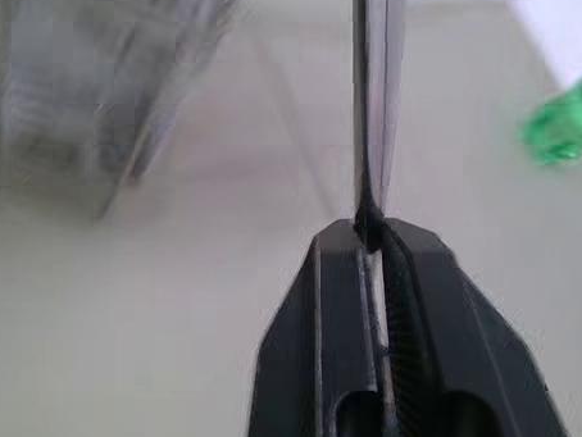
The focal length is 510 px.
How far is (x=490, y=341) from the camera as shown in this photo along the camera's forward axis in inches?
2.60

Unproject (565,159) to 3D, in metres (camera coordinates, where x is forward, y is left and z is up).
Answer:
(0.511, -0.281, 0.060)

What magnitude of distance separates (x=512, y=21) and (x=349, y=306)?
67.6cm

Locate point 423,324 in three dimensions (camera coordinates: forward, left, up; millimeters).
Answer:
(65, -17, -14)

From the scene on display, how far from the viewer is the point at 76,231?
0.776ft

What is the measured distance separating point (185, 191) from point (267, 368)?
0.717ft

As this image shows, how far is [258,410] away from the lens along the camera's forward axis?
0.06 meters

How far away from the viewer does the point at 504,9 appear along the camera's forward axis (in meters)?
0.64

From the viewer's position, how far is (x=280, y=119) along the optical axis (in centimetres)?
33.9

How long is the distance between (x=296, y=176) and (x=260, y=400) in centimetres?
26.9

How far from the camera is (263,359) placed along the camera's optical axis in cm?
6.7

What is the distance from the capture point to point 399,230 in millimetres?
86

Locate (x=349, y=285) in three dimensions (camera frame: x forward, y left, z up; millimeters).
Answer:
(74, -8, -10)

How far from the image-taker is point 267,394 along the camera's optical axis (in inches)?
2.47

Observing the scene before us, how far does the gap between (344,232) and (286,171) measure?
0.777ft

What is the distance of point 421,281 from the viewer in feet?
0.23
